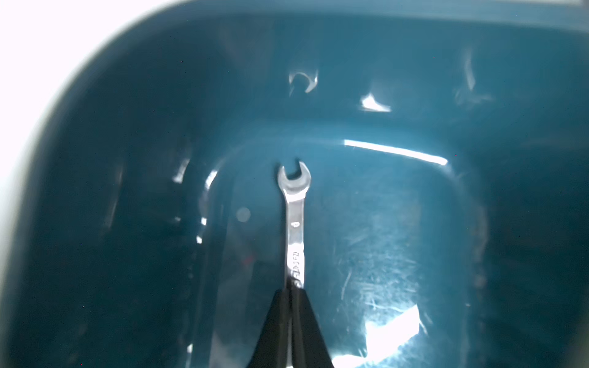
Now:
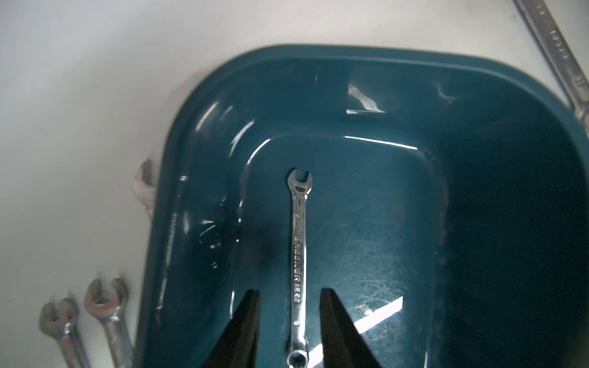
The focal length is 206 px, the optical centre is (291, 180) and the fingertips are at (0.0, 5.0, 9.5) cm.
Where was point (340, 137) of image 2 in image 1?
[337, 144]
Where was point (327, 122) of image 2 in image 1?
[319, 125]
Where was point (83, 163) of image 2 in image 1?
out of view
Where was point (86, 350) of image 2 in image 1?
out of view
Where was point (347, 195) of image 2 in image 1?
[344, 221]
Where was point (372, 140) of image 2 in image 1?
[380, 149]
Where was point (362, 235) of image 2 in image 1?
[364, 277]
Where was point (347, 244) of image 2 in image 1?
[343, 288]
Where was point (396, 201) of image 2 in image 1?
[411, 231]
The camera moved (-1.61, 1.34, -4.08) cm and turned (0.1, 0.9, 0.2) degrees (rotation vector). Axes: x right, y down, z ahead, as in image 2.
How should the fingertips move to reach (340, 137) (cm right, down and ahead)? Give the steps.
In image 1: (337, 144)
Lens distortion: small
Corrected for the turn = (337, 144) rotated by (-0.1, -0.9, -0.2) degrees = (333, 144)
Disparity in x = 333 - 340 = -7 px, too small to triangulate
Estimated depth ≈ 13.5 cm
Right of the camera = (x - centre x) * depth / focal length = (340 - 291) * 13.5 / 206 = 3.2 cm
Down from the camera = (y - centre y) * depth / focal length = (137 - 180) * 13.5 / 206 = -2.8 cm
Offset = (right, down, depth) - fingertips = (3.2, -2.8, 13.5) - (0.0, 5.0, 9.5) = (3.2, -7.8, 4.0) cm
Between the fingers? no
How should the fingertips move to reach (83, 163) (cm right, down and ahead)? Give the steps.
In image 1: out of view, so can't triangulate
Estimated depth ≈ 15.2 cm
Right of the camera = (x - centre x) * depth / focal length = (83 - 291) * 15.2 / 206 = -15.3 cm
Down from the camera = (y - centre y) * depth / focal length = (163 - 180) * 15.2 / 206 = -1.3 cm
Offset = (right, down, depth) - fingertips = (-15.3, -1.3, 15.2) - (0.0, 5.0, 9.5) = (-15.3, -6.3, 5.7) cm
Between the fingers? no
